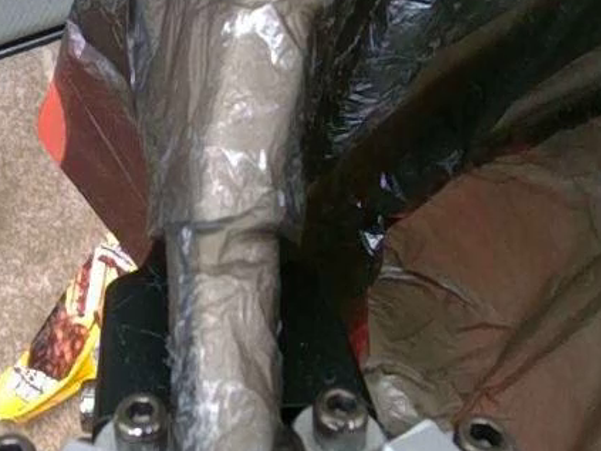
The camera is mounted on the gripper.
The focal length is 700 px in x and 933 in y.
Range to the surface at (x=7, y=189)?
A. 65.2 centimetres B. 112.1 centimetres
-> A
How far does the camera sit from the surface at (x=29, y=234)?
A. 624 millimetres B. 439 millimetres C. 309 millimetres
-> A
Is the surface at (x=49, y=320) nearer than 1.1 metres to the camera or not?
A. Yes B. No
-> A
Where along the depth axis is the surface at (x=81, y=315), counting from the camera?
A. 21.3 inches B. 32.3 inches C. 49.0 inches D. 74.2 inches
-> A
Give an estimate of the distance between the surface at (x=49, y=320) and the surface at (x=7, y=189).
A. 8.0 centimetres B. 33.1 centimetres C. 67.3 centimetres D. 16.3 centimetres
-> D
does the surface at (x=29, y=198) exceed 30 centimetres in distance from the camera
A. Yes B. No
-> A
